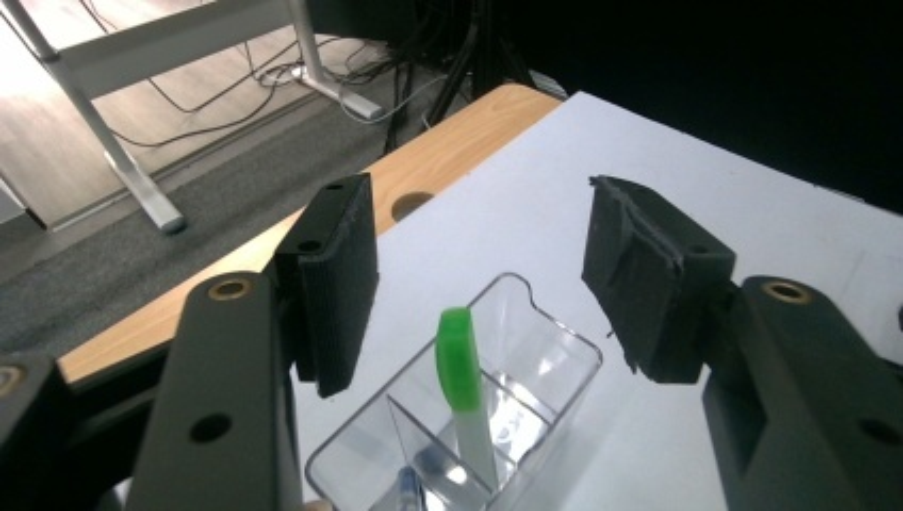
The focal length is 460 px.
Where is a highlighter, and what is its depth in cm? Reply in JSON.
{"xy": [456, 343], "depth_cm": 18.7}
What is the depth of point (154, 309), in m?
0.366
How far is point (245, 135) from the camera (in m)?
1.617
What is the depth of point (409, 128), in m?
1.634
